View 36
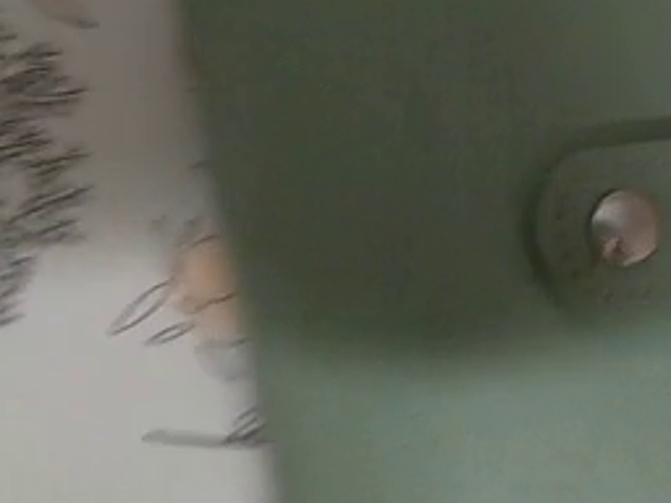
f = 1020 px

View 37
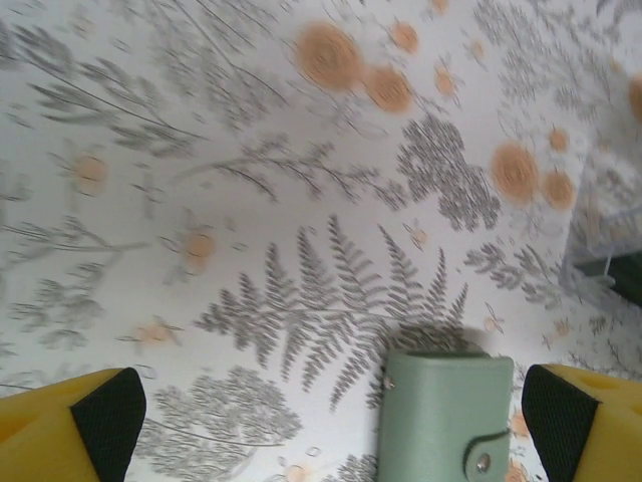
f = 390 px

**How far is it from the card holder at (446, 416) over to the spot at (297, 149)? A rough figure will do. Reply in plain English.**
16cm or so.

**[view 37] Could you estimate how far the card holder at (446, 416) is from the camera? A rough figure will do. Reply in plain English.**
Roughly 20cm from the viewpoint.

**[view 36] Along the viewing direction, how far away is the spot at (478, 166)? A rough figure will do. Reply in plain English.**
About 14cm from the camera.

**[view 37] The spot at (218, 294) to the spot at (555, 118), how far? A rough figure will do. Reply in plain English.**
Somewhere around 27cm.

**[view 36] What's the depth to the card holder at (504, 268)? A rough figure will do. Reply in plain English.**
About 14cm from the camera.

